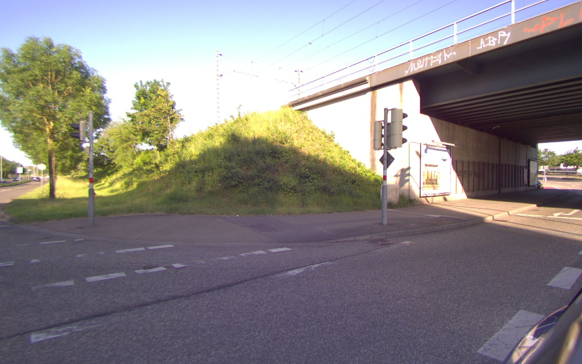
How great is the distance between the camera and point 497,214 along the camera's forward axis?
1276 centimetres

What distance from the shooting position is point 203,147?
68.7 feet

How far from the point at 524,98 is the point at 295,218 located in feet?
44.8

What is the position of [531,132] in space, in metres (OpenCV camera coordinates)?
(21.44, -4.21, 28.49)

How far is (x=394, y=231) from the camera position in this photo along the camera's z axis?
8617 mm

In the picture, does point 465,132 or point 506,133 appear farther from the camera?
point 506,133

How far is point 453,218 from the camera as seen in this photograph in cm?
1100

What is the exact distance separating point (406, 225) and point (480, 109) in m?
13.0

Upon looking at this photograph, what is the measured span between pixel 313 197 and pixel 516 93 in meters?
11.1

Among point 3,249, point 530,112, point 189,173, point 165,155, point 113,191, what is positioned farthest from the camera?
point 165,155

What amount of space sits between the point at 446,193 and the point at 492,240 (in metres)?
11.3

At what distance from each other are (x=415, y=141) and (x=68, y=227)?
14.9m

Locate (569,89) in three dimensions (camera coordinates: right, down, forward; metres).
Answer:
(12.67, -4.07, 14.61)

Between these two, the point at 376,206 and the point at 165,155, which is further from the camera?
the point at 165,155

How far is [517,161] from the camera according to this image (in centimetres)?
2923

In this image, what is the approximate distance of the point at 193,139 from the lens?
28435 mm

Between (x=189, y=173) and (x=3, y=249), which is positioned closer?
(x=3, y=249)

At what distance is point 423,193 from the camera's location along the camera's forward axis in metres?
16.2

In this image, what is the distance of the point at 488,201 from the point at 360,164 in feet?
23.6

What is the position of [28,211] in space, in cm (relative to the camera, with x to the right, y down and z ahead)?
(-1046, 112, 1222)

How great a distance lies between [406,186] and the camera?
16.0 metres

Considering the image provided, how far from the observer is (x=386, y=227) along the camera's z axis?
29.6 feet

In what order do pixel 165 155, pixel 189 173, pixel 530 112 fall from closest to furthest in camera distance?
pixel 189 173
pixel 530 112
pixel 165 155
